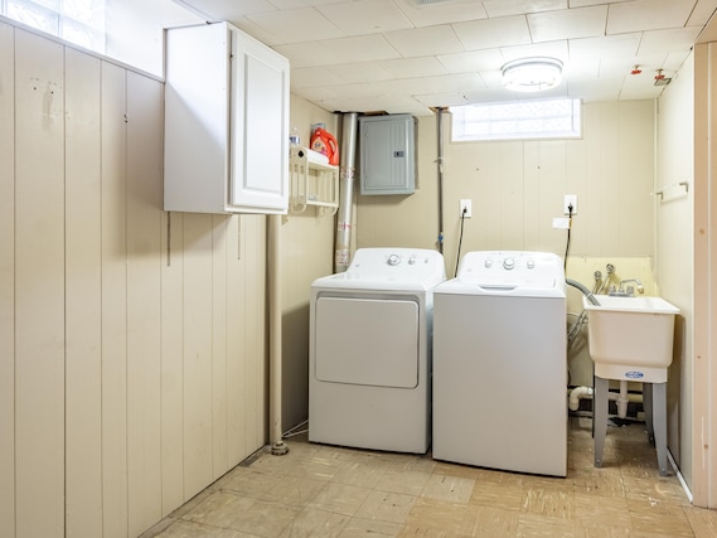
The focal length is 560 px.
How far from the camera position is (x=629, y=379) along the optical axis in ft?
9.22

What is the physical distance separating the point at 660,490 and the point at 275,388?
6.46ft

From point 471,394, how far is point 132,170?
6.38 feet

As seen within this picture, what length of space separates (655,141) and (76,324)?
3334 millimetres

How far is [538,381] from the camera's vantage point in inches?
111

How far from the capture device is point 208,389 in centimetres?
262

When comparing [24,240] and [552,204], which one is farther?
[552,204]

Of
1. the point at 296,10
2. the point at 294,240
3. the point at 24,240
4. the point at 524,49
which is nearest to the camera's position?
the point at 24,240

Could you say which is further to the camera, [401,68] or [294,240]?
[294,240]

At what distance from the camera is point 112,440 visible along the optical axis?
2.06 m

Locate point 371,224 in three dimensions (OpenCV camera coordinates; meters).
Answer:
(0.09, -0.32, 4.11)

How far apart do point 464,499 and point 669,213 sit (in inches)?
73.5

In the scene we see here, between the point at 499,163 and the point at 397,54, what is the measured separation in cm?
137

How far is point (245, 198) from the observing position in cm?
233

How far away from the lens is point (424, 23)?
2.30 meters

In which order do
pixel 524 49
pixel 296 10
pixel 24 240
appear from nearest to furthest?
pixel 24 240 < pixel 296 10 < pixel 524 49

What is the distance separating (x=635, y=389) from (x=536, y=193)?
1.39 m

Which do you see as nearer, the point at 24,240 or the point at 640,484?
the point at 24,240

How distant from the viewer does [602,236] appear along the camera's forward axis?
11.8 feet

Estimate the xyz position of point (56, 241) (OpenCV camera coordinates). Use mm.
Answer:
(-967, -89, 1801)

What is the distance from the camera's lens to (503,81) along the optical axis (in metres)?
2.95

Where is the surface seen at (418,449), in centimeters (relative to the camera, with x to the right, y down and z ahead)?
(33, 98, 306)

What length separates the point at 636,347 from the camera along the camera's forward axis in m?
2.76
